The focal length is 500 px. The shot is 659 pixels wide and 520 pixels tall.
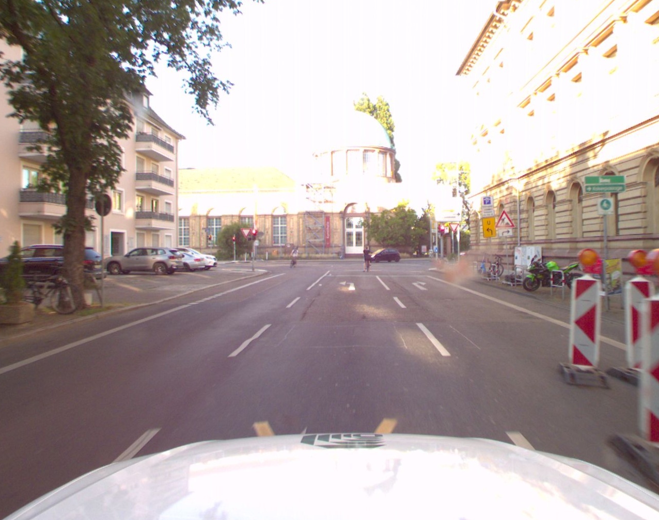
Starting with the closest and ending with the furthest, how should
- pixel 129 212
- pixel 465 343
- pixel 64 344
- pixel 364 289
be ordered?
pixel 465 343 < pixel 64 344 < pixel 364 289 < pixel 129 212

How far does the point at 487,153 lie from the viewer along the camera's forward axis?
36616mm

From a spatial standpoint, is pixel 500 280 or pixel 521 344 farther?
pixel 500 280

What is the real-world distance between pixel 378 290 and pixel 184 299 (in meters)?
6.99

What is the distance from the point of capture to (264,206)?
7355cm

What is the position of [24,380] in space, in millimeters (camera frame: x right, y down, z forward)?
(-3895, 1517, 6492)

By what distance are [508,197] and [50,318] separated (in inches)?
1061

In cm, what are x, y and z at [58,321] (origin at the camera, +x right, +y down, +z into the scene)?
(-605, 135, 1133)

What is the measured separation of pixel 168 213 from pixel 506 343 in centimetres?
3705

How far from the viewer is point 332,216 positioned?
71946 millimetres

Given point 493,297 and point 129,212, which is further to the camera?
point 129,212

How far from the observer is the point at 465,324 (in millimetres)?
10083

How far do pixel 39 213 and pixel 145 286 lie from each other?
587cm

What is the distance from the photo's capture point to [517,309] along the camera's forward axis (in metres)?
12.7

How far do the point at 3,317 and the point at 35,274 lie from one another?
233 cm

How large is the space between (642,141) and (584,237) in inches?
265

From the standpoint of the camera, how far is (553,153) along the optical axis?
82.1ft

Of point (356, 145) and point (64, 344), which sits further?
point (356, 145)

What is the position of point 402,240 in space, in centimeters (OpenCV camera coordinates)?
(1047, -280, 7147)

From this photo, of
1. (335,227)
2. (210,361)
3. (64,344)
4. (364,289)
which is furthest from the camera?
(335,227)

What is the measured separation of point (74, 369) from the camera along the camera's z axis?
23.1 feet

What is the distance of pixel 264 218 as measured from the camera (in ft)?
242

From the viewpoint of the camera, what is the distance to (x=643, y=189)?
56.8 ft
